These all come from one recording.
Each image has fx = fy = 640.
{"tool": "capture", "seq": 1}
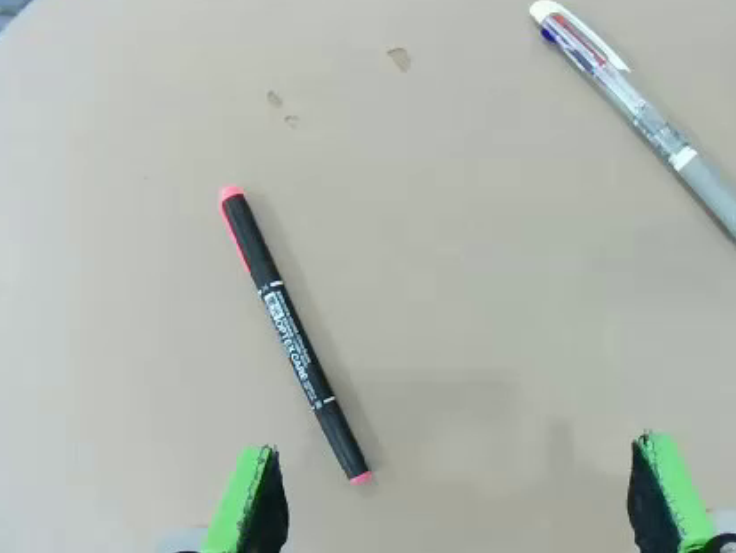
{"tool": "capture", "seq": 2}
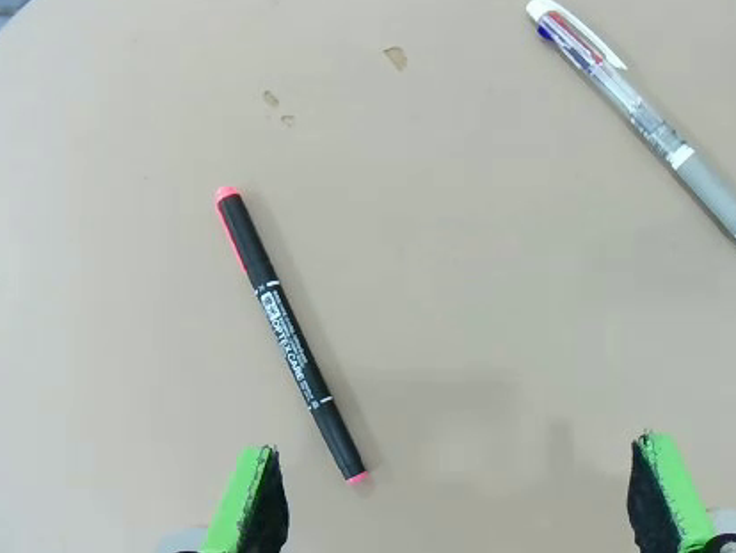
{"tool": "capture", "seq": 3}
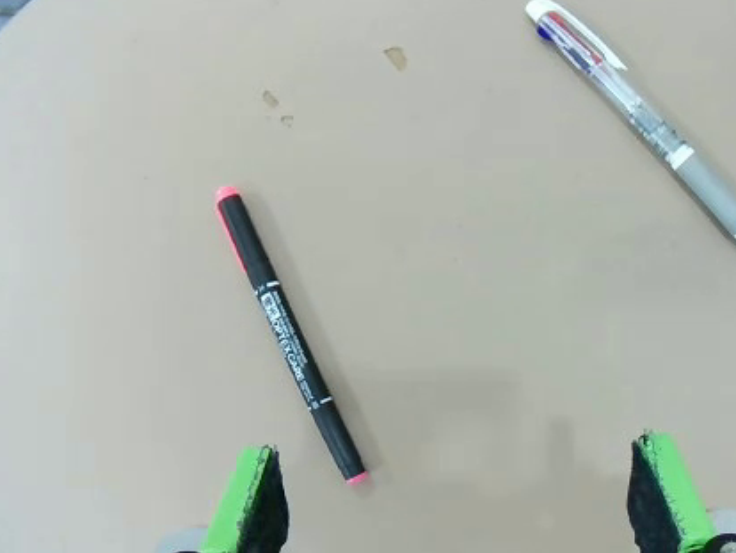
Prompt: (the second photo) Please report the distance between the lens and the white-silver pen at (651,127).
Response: Close to 0.229 metres.

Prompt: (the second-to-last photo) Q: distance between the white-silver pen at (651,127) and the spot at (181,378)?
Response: ~0.221 metres

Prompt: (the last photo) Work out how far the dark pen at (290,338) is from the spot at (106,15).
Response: They're about 0.207 metres apart.

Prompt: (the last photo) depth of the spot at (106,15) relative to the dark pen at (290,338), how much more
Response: by 0.057 metres

